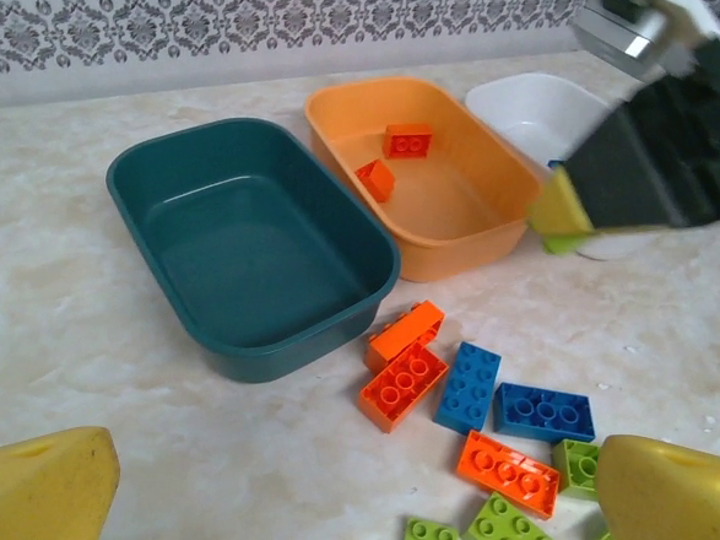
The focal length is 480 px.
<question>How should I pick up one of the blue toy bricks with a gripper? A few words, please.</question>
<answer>Grip its opposite long sides gently.</answer>
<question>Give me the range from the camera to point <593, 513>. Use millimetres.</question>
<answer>315</answer>
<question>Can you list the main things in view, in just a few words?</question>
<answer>Plastic tubs, toy bricks, yellow-tipped grippers.</answer>
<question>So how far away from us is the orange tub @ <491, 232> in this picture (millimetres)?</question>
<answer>387</answer>
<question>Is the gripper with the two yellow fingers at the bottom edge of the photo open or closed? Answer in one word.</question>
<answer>Open</answer>
